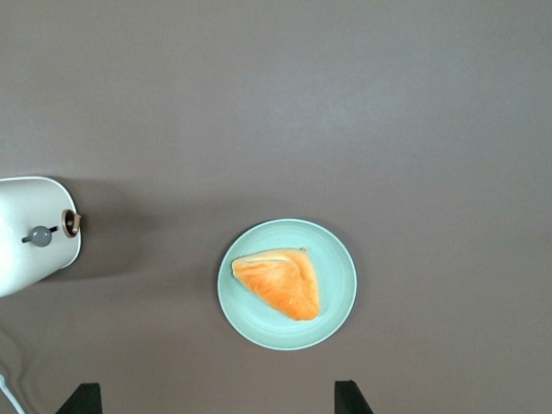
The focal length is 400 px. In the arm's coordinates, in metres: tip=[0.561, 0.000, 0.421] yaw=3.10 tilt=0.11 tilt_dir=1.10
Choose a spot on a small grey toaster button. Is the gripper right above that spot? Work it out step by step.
Small grey toaster button: at (40, 235)
Spot straight below the gripper: (254, 212)
Error right in the picture ≈ -0.233 m
Error up in the picture ≈ 0.000 m
Picture right, in the arm's axes = (cos(yaw), sin(yaw)) = (cos(3.10), sin(3.10)) = (-0.999, 0.042)
Picture up, in the arm's axes = (-sin(yaw), cos(yaw)) = (-0.042, -0.999)
Move = error right * picture right + error up * picture up = -0.233 * (-0.999, 0.042) + 0.000 * (-0.042, -0.999) = (0.233, -0.010) m
Target = tip + move = (0.561, 0.000) + (0.233, -0.010) = (0.794, -0.010) m
Length of the move = sqrt(0.233^2 + (-0.010)^2) = 0.233 m
Lined up (within 0.02 m)? 0.233 >= 0.02, so no
